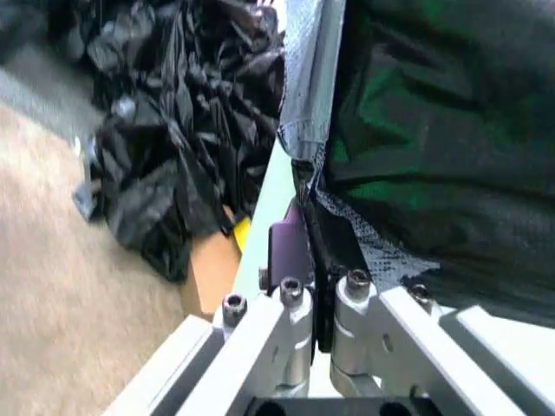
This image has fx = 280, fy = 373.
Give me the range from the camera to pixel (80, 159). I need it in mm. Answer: 613 mm
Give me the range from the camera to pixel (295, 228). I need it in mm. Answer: 118 mm
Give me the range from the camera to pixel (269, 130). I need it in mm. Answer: 773 mm
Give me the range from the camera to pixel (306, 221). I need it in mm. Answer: 123 mm
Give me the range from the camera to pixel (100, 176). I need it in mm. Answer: 534 mm
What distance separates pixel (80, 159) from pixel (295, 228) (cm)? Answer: 66.3 cm
